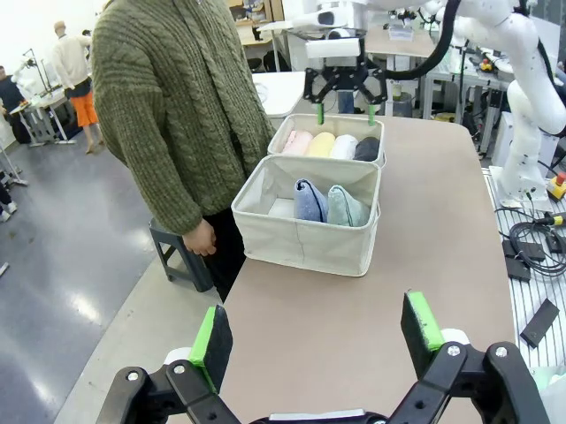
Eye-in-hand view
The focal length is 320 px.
Is point (x=319, y=43) nearer the camera than the dark grey roll seen at (x=367, y=147), or is it the reverse? -> point (x=319, y=43)
How far is point (x=287, y=82) beyond point (x=175, y=25) as seen from the camera? -> about 1.0m
So how far away from us is point (x=53, y=304) in this picture? -> about 1.7m
Give me the difference in range between point (x=470, y=116) and point (x=277, y=84), the first being farther. -> about 1.0m
